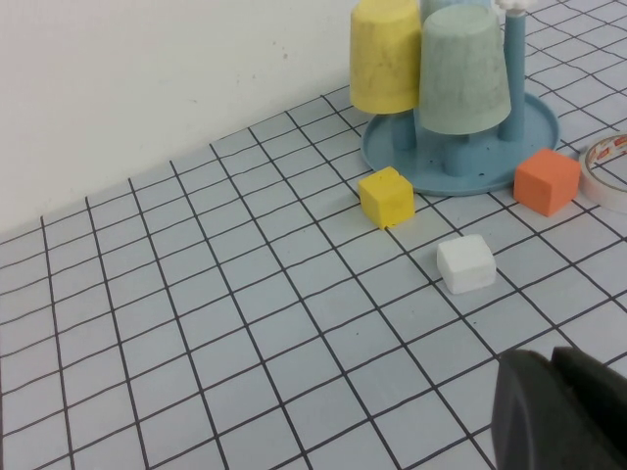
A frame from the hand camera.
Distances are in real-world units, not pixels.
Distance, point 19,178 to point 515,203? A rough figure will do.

0.49 m.

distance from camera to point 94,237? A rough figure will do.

0.60 m.

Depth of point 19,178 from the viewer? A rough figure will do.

0.61 m.

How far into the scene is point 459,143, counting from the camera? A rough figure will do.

0.54 m.

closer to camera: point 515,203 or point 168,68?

Point 515,203.

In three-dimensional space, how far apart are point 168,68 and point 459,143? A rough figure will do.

0.31 m.

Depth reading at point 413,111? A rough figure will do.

0.59 m.

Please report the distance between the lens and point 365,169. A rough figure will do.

0.60 m.

